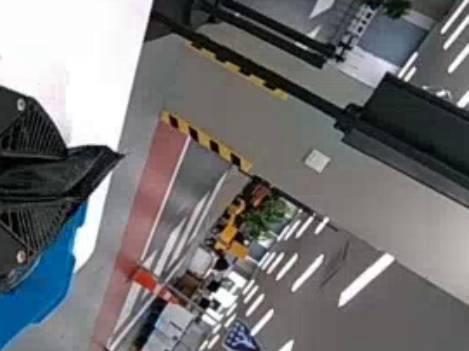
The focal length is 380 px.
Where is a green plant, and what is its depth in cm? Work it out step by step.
Pixel: (265, 215)
Edges: (244, 222), (285, 214)
Span in the image = √((285 - 244)² + (222 - 214)²) = 42 px
True span ≈ 96.0 cm
Distance from the camera = focal length · true span / span in the image = 380 · 96.0 / 42 = 868.6 cm
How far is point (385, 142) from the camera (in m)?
1.502
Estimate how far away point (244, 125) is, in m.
2.640
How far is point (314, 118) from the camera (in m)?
2.414
